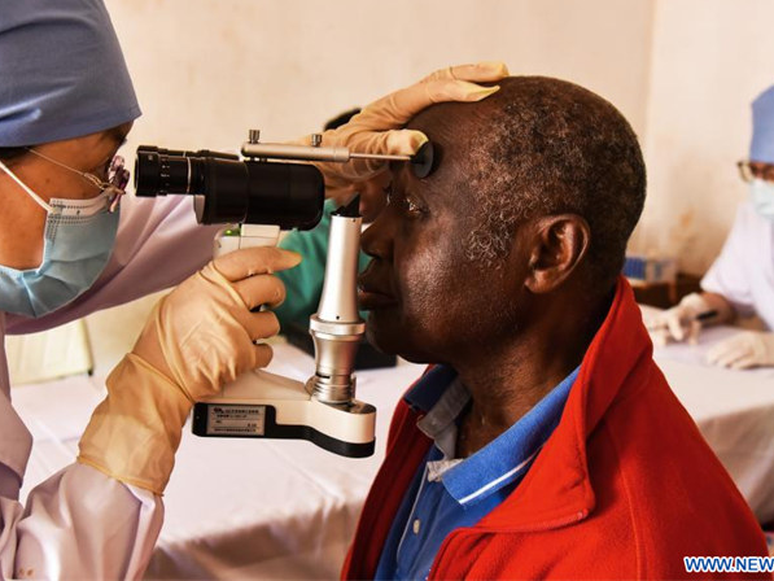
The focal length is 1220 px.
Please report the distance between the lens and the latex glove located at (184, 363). Approx. 78.1 cm.
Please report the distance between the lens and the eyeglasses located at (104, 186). Approx. 83.4 cm.
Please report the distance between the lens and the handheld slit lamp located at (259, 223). Approx. 79.3 cm.
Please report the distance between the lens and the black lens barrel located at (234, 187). Approx. 76.9 cm.
